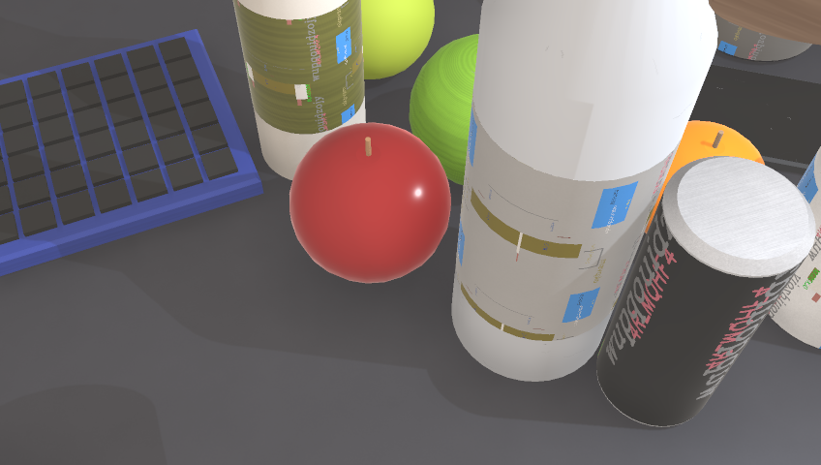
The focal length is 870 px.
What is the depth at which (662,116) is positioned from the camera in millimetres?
269

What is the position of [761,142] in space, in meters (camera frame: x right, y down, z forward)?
(0.198, -0.050, 0.489)

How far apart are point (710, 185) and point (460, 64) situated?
0.160 m

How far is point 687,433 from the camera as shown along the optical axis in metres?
0.396

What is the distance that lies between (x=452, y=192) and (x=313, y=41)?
0.123m

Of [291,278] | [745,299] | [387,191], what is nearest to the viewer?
[745,299]

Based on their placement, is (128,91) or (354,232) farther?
(128,91)

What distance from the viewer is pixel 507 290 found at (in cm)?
35.4

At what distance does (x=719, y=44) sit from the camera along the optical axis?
0.534m

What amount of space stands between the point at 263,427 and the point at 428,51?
260 mm

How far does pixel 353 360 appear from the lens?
16.34 inches

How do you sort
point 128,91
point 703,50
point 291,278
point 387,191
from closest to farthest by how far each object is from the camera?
1. point 703,50
2. point 387,191
3. point 291,278
4. point 128,91

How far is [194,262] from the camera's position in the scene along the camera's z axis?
0.447 metres

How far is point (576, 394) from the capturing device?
0.406 m

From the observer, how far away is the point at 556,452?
39.0 centimetres

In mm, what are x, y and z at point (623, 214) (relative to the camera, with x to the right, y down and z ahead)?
(76, -6, 309)

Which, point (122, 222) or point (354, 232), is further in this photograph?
point (122, 222)

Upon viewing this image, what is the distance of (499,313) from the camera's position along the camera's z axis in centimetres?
37.1

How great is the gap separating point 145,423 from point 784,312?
30.4 cm

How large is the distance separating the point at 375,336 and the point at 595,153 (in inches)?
7.14

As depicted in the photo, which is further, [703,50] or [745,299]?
[745,299]

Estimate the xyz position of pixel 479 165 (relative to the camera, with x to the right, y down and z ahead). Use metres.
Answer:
(0.025, -0.025, 0.317)

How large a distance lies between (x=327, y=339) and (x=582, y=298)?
133 mm
